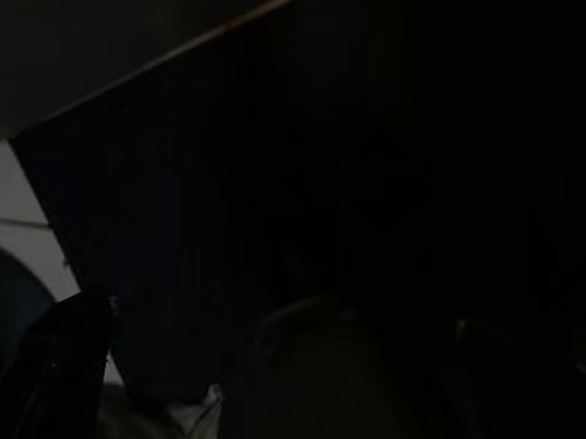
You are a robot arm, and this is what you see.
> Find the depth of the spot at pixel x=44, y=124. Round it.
0.55 metres, roughly.
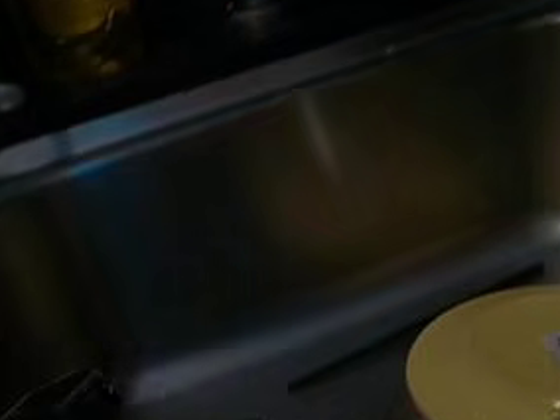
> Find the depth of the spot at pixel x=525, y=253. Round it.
0.62 metres, roughly.
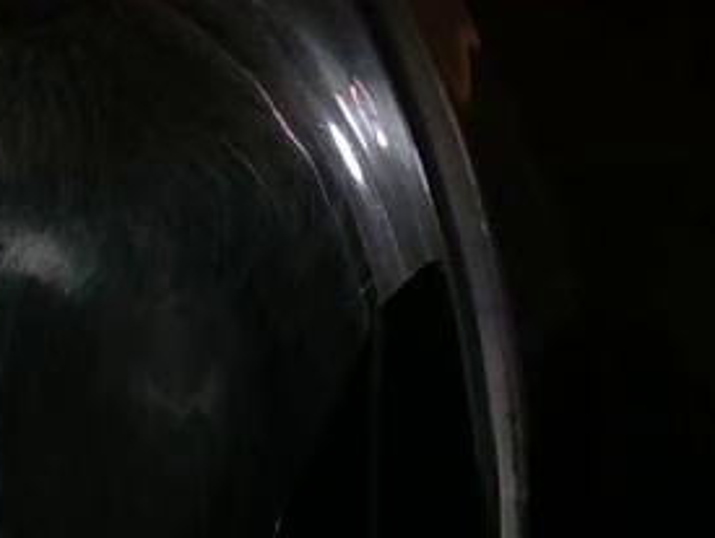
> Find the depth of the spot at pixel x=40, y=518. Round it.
0.14 metres, roughly.
